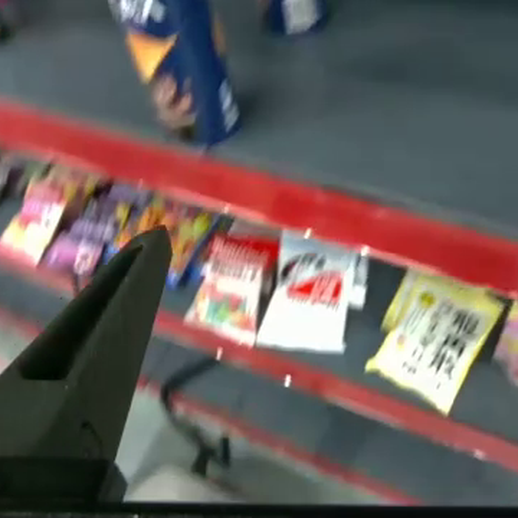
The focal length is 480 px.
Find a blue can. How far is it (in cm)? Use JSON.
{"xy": [176, 43], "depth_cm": 31.1}
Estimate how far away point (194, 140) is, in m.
0.378
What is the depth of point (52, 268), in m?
0.874
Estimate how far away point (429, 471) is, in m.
1.034
